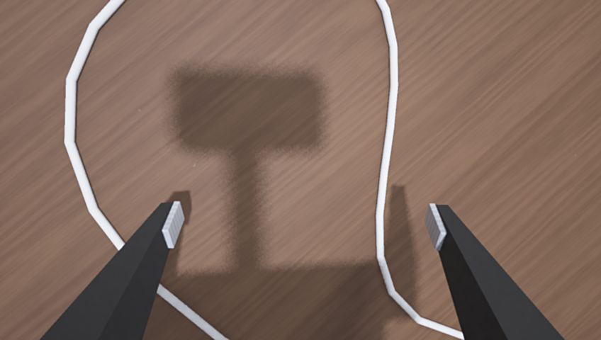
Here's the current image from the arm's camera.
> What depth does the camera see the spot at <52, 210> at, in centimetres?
15.1
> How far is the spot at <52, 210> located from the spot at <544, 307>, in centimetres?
26.1
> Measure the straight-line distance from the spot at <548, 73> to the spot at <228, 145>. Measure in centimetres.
16.9
